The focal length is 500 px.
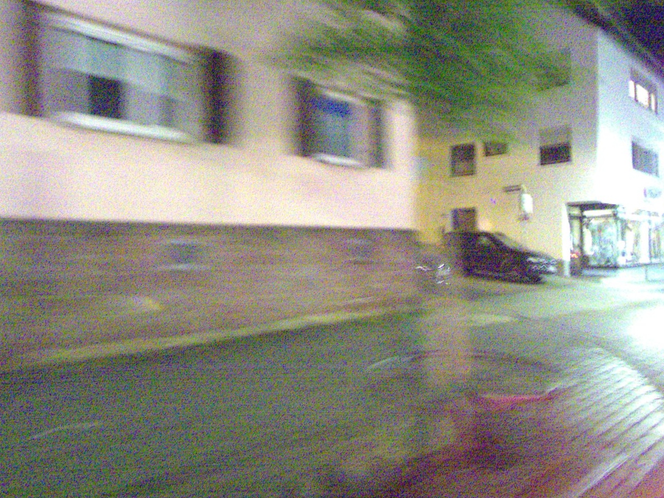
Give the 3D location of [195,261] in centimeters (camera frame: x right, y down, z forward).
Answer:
(-187, 16, 682)

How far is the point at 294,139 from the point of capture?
8.09 meters

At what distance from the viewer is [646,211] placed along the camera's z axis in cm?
2219

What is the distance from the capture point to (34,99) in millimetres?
5455

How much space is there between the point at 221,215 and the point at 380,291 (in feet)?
11.4

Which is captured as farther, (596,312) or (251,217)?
(596,312)

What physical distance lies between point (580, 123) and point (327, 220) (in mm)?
13951

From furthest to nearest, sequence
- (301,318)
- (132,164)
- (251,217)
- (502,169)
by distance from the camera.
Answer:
1. (502,169)
2. (301,318)
3. (251,217)
4. (132,164)

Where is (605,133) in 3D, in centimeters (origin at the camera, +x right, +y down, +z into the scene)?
(977, -399, 1819)

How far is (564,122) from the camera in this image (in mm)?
18883

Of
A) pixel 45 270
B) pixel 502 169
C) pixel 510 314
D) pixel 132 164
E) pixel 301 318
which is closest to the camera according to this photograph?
pixel 45 270

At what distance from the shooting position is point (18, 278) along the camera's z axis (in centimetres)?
532

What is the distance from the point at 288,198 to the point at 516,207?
14.7 m

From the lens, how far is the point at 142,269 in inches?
247

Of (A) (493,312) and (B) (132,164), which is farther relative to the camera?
(A) (493,312)

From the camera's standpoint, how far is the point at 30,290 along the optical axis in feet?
17.7

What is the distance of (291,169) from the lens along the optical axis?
8076 millimetres

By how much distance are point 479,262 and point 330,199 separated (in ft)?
32.8

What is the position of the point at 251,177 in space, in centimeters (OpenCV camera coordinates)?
(-123, -104, 754)

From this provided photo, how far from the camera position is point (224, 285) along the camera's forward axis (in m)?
7.08

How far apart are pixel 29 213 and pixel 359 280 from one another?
5.30m

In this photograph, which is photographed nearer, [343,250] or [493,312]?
[343,250]

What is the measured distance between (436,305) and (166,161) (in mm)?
6505
